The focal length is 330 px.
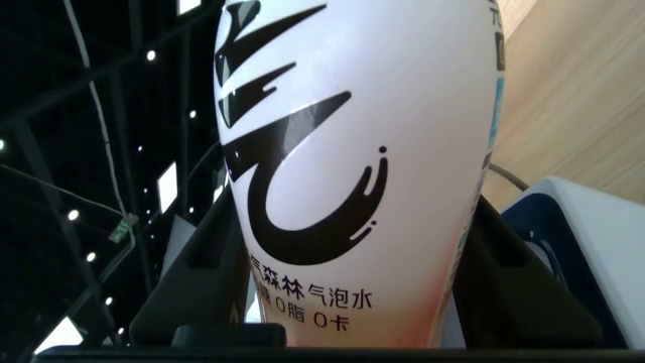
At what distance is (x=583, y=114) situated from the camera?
268 millimetres

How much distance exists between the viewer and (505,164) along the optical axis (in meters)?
0.348

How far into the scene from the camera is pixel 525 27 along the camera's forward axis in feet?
1.148

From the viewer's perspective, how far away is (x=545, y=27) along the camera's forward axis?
343 millimetres
